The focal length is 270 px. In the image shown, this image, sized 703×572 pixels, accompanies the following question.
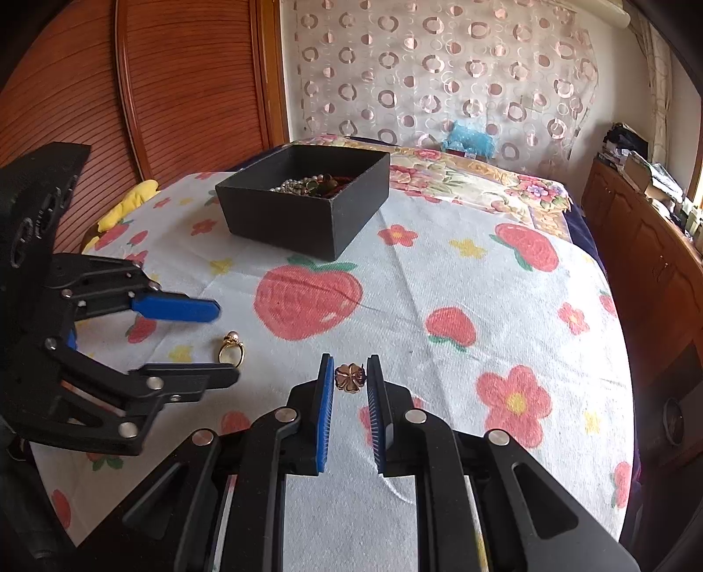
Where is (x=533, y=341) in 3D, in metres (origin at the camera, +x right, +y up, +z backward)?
(0.129, -0.031, -0.157)

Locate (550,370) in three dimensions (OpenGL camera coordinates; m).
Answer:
(0.134, -0.049, -0.140)

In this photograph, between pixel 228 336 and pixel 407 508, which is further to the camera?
pixel 228 336

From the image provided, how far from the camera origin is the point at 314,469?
0.07m

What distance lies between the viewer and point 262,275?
211 millimetres

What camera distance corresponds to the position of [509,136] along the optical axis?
1.42 metres

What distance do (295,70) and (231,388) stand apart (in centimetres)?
242.8

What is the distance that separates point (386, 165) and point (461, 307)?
0.524 feet

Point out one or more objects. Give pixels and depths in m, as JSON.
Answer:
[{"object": "small gold flower-shaped earring", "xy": [350, 377], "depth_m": 0.120}, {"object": "open black box", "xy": [308, 211], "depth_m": 0.190}, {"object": "yellow plush", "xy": [128, 205], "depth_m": 0.488}]

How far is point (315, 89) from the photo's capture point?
5.585ft

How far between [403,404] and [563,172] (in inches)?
86.18

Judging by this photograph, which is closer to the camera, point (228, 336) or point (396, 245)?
point (228, 336)

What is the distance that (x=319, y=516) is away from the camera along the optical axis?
97 mm

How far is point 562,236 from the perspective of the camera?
2.399 ft

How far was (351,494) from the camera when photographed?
0.344 ft

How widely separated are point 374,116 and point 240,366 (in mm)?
2129

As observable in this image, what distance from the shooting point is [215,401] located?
13.8 centimetres

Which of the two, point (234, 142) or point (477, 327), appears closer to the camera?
point (477, 327)
